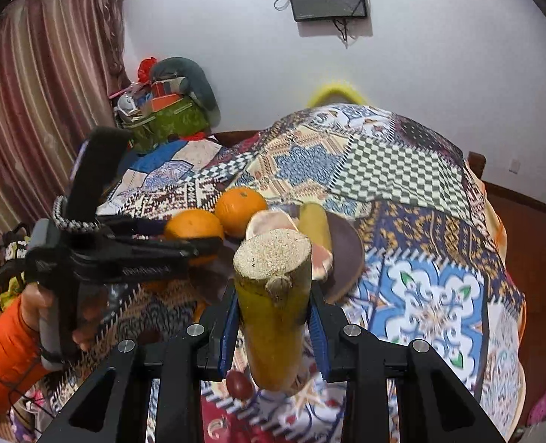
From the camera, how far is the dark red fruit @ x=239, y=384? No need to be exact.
15 cm from the camera.
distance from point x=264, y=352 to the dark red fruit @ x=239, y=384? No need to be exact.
8 cm
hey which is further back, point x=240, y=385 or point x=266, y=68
Point x=266, y=68 is more distant.
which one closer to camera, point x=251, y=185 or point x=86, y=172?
point x=86, y=172
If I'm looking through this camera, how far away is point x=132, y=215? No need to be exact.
Its depth is about 35 cm.
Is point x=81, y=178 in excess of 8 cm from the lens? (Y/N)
Y
